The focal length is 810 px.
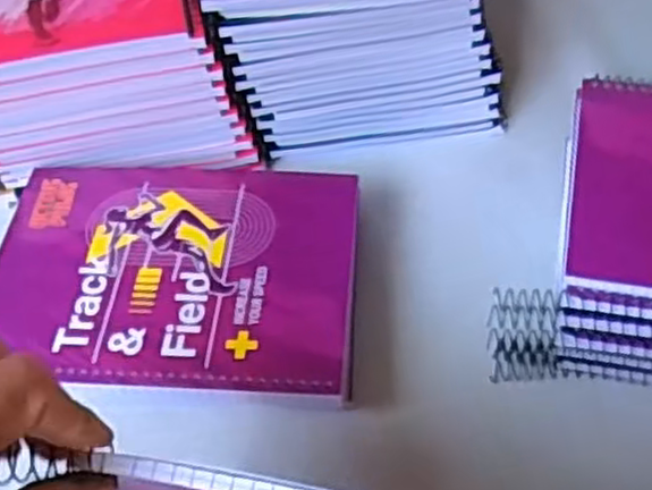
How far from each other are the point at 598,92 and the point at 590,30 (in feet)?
0.571

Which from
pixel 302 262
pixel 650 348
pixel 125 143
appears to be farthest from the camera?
pixel 125 143

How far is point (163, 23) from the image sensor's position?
455 mm

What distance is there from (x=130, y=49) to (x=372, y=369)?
0.725ft

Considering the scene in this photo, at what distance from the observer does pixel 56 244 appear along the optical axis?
45.1 centimetres

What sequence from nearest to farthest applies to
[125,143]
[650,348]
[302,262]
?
[650,348] → [302,262] → [125,143]

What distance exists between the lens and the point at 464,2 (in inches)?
18.93

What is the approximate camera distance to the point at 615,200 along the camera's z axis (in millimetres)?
408

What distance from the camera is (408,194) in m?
0.513

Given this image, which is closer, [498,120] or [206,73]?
[206,73]

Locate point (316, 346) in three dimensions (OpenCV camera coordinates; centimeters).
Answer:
(-0.5, 5.0, 39.6)

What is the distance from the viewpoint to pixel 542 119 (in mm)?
536

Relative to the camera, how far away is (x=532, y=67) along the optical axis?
0.575 metres

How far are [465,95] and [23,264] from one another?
0.946 ft

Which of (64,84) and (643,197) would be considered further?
(64,84)

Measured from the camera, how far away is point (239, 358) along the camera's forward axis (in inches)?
15.60

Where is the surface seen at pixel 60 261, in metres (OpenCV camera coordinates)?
(-0.145, 0.009, 0.442)

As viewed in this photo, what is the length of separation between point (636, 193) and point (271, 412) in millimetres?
218

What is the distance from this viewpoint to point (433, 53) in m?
0.503

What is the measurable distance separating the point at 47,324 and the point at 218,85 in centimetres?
17.0

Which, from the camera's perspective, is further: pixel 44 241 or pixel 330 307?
pixel 44 241

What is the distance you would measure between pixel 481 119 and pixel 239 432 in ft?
0.846

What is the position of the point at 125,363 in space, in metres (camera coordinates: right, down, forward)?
(-0.099, 0.058, 0.397)
